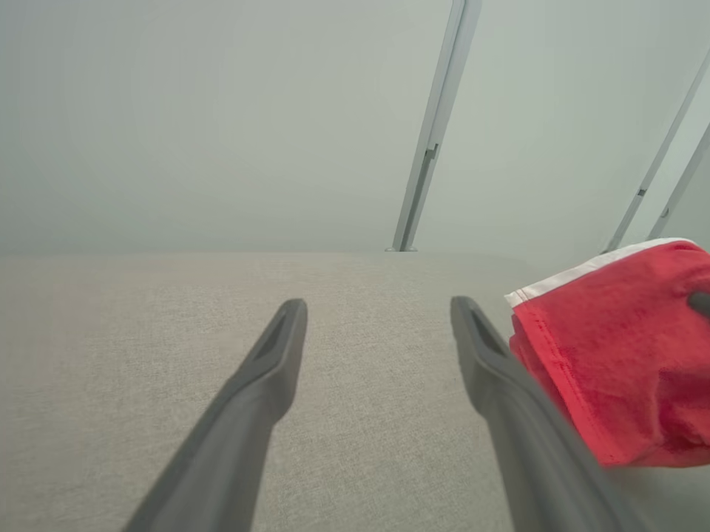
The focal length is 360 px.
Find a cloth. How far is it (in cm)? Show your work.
Position in the image: (678, 396)
Edges: (611, 252), (701, 464)
Size in the image = √((701 - 611)² + (464 - 252)²) = 230 px
Real size ≈ 15.6 cm
Distance from the camera = focal length × real size / size in the image = 360 × 15.6 / 230 = 24.4 cm
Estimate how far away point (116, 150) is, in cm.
56.2
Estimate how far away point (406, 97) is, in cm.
74.6
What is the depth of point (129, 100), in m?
0.54
